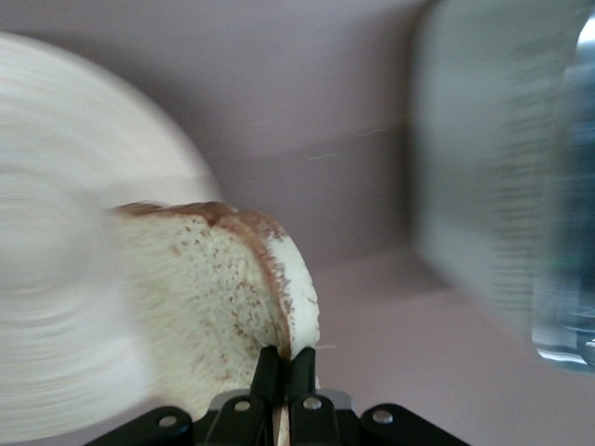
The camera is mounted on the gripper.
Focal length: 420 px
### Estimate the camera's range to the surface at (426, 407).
50.3 cm.

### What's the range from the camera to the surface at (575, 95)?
18.9 cm.

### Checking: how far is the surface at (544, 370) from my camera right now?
53.0 cm.

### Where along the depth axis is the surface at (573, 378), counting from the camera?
55.0 cm.

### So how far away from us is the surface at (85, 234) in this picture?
32.6 cm.

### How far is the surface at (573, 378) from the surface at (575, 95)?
51.0 cm.

